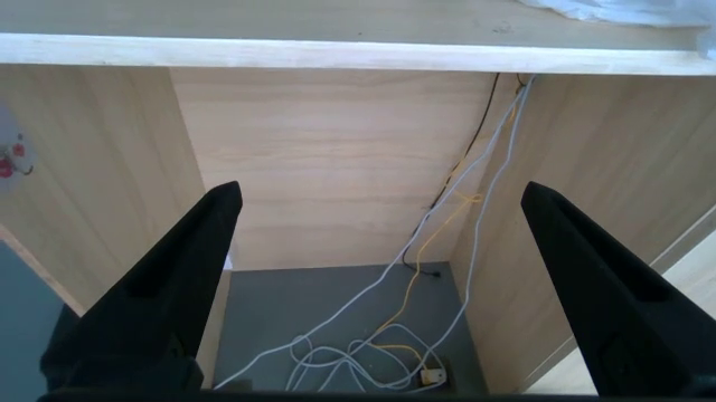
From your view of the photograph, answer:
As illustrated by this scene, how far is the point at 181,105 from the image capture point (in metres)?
0.70

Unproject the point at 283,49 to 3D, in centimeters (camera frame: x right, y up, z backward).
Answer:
(-4.6, 10.4, -23.3)

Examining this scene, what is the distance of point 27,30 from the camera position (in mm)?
221

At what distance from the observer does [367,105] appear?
0.75 m

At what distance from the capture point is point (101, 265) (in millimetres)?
455

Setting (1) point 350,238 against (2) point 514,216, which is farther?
(1) point 350,238

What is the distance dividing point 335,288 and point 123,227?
0.68 m

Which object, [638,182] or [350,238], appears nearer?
[638,182]

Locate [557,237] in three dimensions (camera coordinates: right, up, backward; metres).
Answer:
(0.058, -0.007, -0.107)

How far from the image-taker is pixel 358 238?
1.07 metres

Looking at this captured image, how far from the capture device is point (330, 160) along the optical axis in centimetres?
84.7

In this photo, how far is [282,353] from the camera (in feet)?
3.24

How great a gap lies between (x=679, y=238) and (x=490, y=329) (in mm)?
549

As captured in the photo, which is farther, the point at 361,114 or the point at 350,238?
the point at 350,238

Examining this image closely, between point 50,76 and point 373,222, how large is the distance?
2.483ft

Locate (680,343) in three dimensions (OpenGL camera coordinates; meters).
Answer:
(0.063, -0.025, -0.072)

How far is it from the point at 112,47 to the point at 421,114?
0.63 meters

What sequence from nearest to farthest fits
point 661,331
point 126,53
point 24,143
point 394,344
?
point 661,331, point 126,53, point 24,143, point 394,344

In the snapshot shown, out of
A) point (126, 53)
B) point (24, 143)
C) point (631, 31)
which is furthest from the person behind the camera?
point (24, 143)

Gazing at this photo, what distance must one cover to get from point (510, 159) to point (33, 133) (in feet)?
2.60

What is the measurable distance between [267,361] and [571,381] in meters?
0.71

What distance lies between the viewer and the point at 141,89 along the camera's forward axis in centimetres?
55.6

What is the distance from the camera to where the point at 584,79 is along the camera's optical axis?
1.976ft
